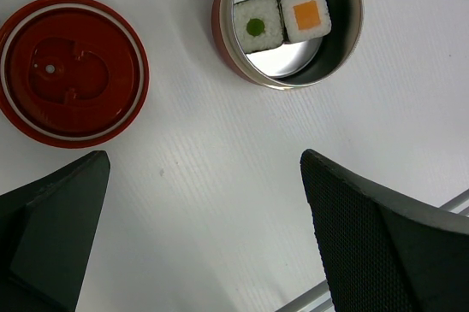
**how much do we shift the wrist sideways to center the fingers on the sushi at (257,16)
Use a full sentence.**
Relative to the jaws, the side-to-side position of the sushi at (257,16) is 4cm right.

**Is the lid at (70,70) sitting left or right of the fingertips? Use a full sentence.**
From the hand's current position, the lid at (70,70) is to the left.

